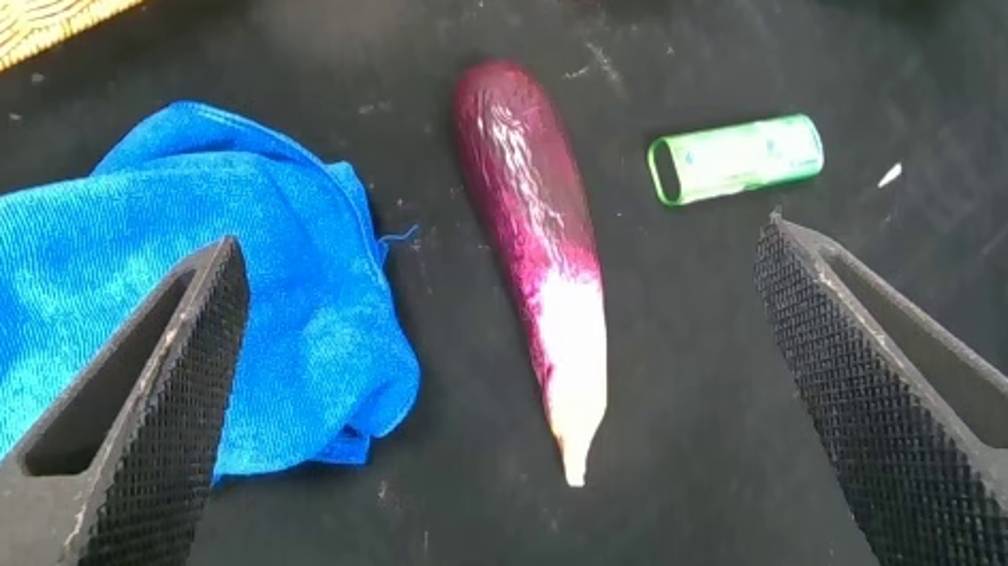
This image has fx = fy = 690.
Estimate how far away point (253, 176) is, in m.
0.238
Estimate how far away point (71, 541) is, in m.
0.065
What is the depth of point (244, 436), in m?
0.209
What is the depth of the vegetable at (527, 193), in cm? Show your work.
Physical span ≈ 14.9 cm
Edge pixels: (483, 64), (603, 416)
Span in pixels = √((603 - 483)² + (416 - 64)²) = 372 px
Distance from the camera = focal length · physical span / span in pixels = 690 · 14.9 / 372 = 27.6 cm
